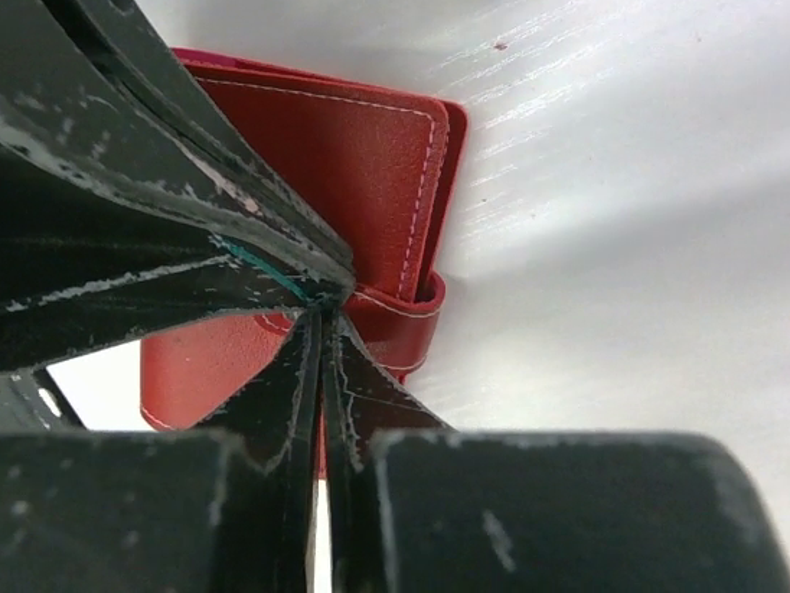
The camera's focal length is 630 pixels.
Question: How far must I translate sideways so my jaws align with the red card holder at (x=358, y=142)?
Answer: right 8 mm

